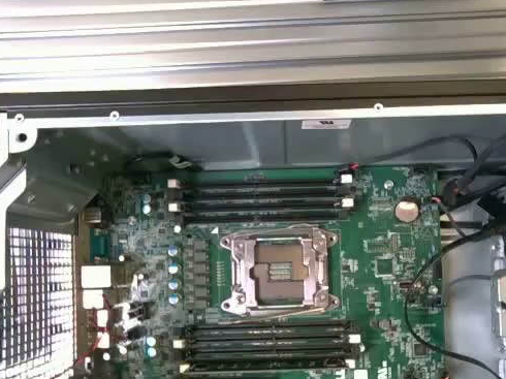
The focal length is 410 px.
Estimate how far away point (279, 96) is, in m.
0.209
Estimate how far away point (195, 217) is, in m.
0.357
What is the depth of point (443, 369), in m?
0.353
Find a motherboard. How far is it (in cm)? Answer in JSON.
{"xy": [261, 283], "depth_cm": 35.4}
